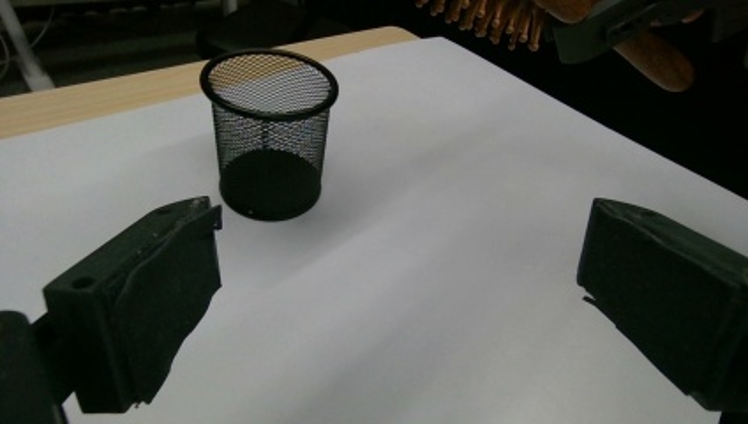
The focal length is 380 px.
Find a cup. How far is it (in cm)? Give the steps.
Position in the image: (269, 89)
Endpoints: (269, 50), (269, 219)
Apparent size = 219 - 50 = 169 px
Actual size: about 12.7 cm
Depth = focal length * actual size / apparent size = 380 * 12.7 / 169 = 28.6 cm
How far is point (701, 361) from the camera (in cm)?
6.5
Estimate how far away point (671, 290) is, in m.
0.069
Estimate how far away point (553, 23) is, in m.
0.183
